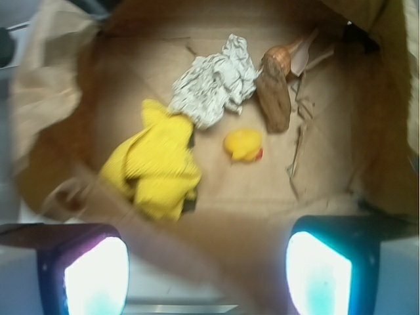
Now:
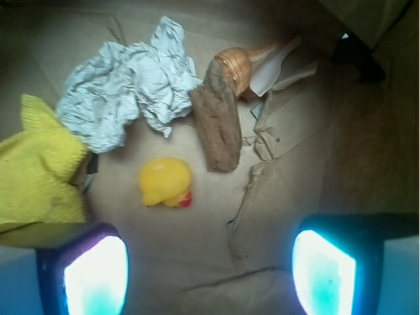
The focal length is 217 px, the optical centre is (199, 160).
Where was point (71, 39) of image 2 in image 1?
[161, 59]
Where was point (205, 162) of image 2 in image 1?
[265, 128]
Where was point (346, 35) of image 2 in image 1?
[349, 22]
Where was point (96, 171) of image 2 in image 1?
[194, 145]
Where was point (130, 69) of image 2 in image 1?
[216, 72]
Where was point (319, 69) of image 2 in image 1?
[336, 49]
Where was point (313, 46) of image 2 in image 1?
[328, 34]
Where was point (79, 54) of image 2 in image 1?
[168, 68]
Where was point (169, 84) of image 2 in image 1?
[240, 77]
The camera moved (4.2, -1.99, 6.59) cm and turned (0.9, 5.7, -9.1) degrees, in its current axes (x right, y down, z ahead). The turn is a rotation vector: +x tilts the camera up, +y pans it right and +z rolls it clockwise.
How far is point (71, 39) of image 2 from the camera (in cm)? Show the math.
Same point in image 1: (161, 59)
Lens distortion: too large to triangulate
Depth ~ 13.2 cm
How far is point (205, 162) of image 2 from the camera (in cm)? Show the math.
Same point in image 1: (265, 128)
Lens distortion: small
With the camera's turn undone = (265, 128) rotated by (-0.9, -5.7, 9.1) degrees = (246, 141)
Shift in x = 246 - 205 = 41 px
Pixels from centre = 246 - 199 = 47 px
Depth = (focal length * move right - pixels from centre * move ahead) / shift = (217 * 4.2 - 47 * 6.59) / 41 = (911.4 - 309.73) / 41 = 601.67 / 41 = 14.7 cm
